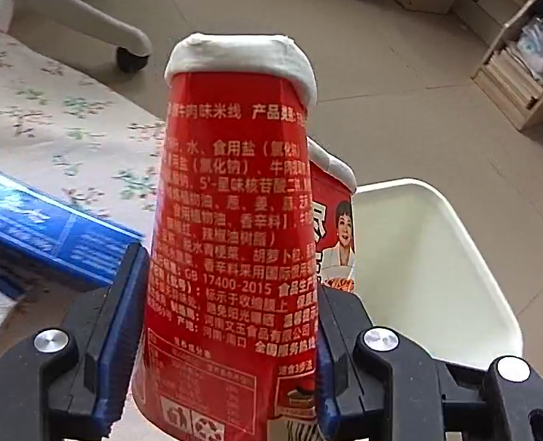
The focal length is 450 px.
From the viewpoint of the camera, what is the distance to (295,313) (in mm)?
85

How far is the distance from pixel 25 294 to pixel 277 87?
241 millimetres

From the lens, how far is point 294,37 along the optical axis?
40.76 inches

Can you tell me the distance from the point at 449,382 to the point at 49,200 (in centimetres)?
22.9

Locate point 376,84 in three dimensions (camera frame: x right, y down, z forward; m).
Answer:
(0.263, -0.325, 1.047)

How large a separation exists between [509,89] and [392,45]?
0.40 meters

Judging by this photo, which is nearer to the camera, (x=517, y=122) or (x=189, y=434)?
(x=189, y=434)

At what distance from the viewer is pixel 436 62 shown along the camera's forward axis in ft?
4.11

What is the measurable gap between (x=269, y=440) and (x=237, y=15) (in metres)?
1.07

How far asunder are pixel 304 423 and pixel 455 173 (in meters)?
0.97

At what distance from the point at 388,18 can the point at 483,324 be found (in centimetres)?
118.2

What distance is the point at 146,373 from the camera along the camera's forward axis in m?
0.10

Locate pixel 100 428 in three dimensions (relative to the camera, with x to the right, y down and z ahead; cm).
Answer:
(-2.8, 3.7, 6.8)

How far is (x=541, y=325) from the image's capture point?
78.3 cm

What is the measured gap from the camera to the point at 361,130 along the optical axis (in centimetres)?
91.7

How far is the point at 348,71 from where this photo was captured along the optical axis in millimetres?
1032

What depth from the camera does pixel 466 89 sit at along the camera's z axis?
4.015 feet

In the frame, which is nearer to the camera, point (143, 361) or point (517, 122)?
point (143, 361)

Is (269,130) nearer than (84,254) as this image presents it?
Yes

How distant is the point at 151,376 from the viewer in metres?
0.10

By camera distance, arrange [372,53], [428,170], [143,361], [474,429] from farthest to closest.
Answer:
1. [372,53]
2. [428,170]
3. [143,361]
4. [474,429]

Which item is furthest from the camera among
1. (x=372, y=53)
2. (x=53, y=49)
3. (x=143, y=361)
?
(x=372, y=53)

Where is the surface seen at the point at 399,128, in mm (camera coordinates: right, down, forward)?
(290, -198, 971)
